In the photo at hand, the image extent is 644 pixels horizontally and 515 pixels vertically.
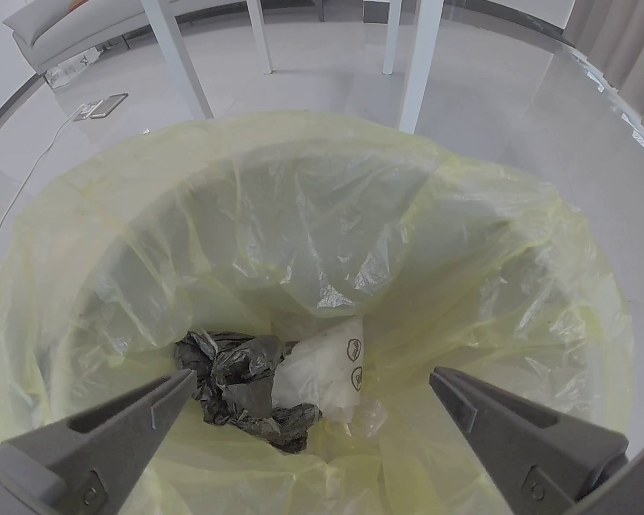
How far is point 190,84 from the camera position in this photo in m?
0.31

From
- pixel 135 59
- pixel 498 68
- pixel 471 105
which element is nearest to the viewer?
pixel 471 105

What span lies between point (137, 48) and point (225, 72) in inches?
40.09

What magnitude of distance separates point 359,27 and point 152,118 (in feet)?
2.76

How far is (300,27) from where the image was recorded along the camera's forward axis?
79.5 cm

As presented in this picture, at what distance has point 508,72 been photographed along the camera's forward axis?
60.6 centimetres

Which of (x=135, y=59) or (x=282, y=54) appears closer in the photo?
(x=282, y=54)

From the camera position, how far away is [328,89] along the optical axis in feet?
1.81

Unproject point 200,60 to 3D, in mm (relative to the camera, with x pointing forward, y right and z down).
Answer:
(725, -451, -735)

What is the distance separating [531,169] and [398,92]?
35.3 centimetres

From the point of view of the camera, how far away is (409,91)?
0.953ft

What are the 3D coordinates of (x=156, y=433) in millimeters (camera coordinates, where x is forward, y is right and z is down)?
(61, -52, 57)

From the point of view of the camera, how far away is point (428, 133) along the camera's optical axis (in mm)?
459

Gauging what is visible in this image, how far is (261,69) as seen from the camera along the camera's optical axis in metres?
0.63

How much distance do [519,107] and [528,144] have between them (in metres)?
0.17

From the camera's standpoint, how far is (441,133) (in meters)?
0.46

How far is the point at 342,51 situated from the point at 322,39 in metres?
0.15

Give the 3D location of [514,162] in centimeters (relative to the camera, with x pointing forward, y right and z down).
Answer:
(42.1, 39.6, -19.0)

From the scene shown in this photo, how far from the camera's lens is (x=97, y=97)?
0.71m

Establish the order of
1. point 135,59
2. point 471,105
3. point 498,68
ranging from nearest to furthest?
point 471,105 → point 498,68 → point 135,59

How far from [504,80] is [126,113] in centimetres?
119.9

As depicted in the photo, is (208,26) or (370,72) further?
(208,26)

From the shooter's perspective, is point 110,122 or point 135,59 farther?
point 135,59
